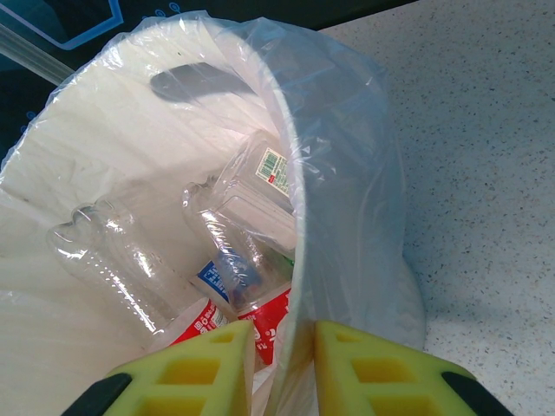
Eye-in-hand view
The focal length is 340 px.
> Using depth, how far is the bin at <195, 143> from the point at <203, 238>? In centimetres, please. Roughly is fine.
Roughly 8 cm
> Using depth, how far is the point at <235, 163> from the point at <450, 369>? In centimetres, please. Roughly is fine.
Roughly 22 cm
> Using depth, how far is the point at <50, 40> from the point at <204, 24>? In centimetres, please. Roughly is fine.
Roughly 76 cm
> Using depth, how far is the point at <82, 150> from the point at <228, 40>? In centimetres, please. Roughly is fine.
Roughly 16 cm
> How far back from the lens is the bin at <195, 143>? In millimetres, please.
Roughly 263 mm
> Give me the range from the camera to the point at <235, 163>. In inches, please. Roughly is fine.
Roughly 10 in
